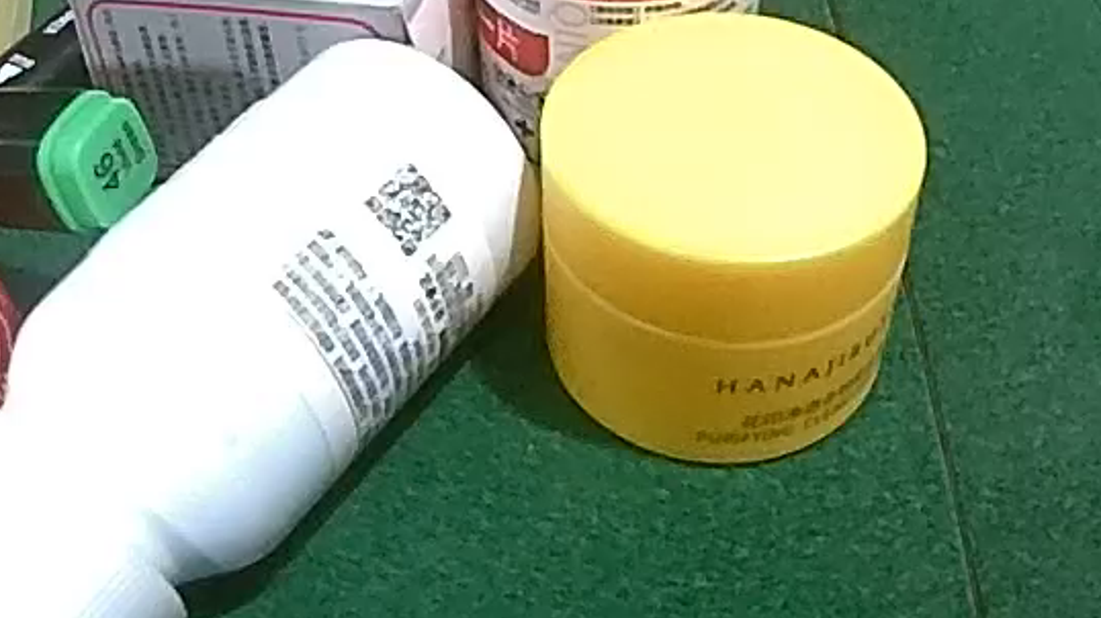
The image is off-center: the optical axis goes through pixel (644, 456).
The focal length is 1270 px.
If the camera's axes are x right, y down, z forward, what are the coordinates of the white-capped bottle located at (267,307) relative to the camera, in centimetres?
(-2.9, -1.2, 11.4)
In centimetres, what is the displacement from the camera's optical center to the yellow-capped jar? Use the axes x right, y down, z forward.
(1.4, -2.6, 12.2)
